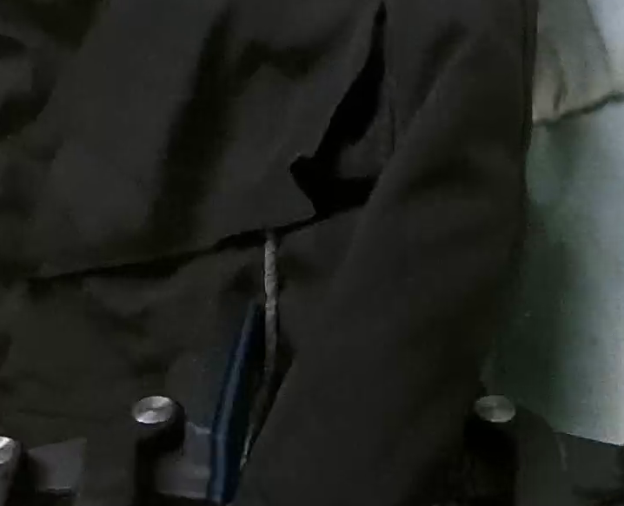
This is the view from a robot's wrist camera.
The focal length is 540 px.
**Can you tell how far point <208, 201> is from the camera? Answer in a sentence.**
Point <208, 201> sits 14.3cm from the camera.

**Point <556, 86> from point <547, 94>, distance? Answer in a sentence.**
The distance of point <556, 86> from point <547, 94> is about 0.3cm.

**Point <308, 120> farther than point <441, 267> by? Answer in a sentence.**
The depth offset of point <308, 120> relative to point <441, 267> is 4.9cm.

**Less than 20cm from the camera: is that where point <578, 255> is? Write 1 for yes and 0 for no.**
1

